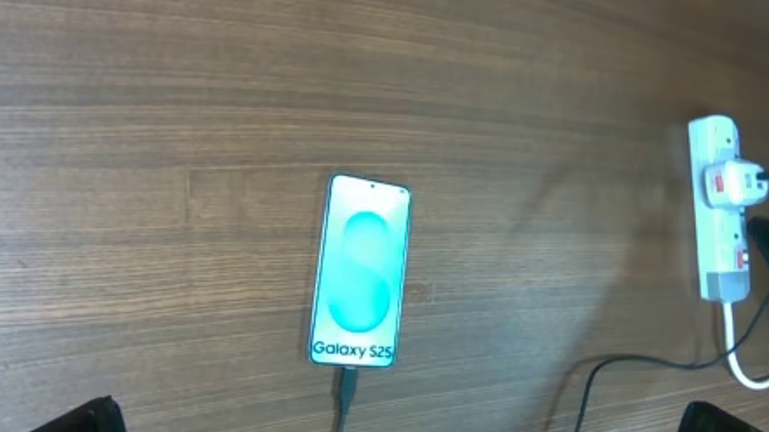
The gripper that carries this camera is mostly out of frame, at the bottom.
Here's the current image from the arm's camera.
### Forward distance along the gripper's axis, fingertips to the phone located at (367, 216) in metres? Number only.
0.335

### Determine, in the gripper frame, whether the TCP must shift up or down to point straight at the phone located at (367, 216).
down

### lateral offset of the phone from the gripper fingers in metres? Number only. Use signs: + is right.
-0.033

